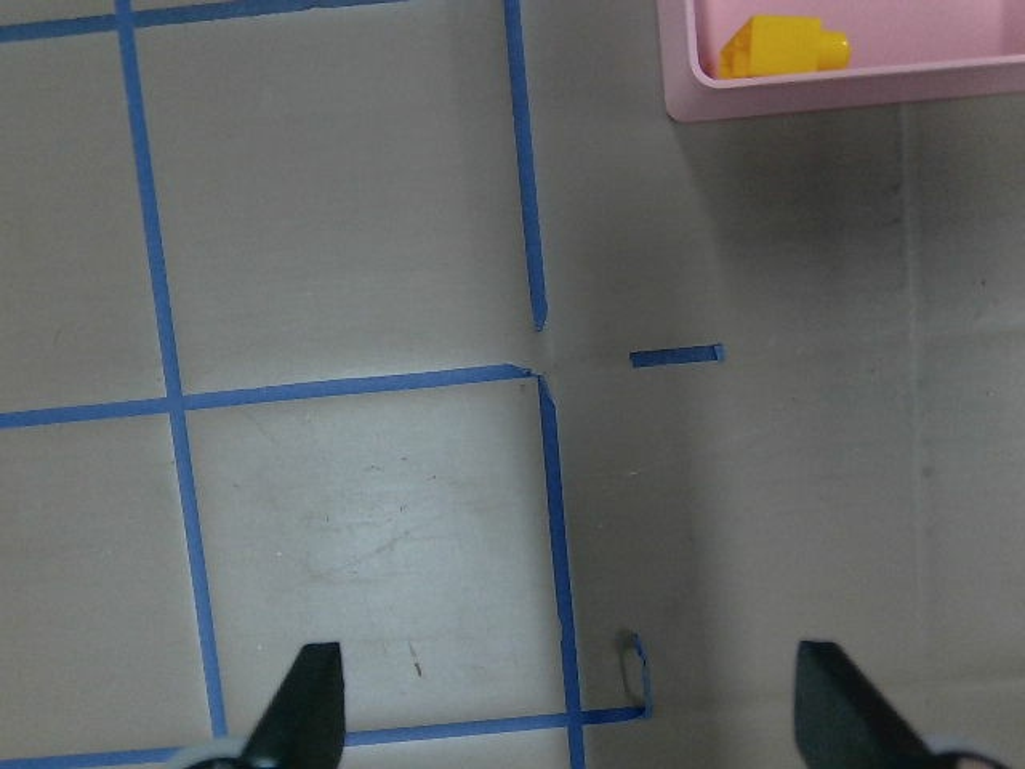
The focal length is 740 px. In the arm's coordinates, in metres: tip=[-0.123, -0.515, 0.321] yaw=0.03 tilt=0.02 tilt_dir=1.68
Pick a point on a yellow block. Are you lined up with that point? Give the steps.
Yellow block: at (771, 44)
Where the gripper would land: (536, 430)
Gap right in the image ≈ 0.127 m
Gap up in the image ≈ 0.219 m
Image right, in the arm's axes = (cos(yaw), sin(yaw)) = (cos(0.03), sin(0.03)) = (1.000, 0.030)
Image up, in the arm's axes = (-sin(yaw), cos(yaw)) = (-0.030, 1.000)
Move = gap right * image right + gap up * image up = 0.127 * (1.000, 0.030) + 0.219 * (-0.030, 1.000) = (0.120, 0.223) m
Goal = tip + move = (-0.123, -0.515) + (0.120, 0.223) = (-0.003, -0.292) m
Length of the move = sqrt(0.120^2 + 0.223^2) = 0.253 m
Lined up (within 0.02 m)? 0.253 >= 0.02, so no
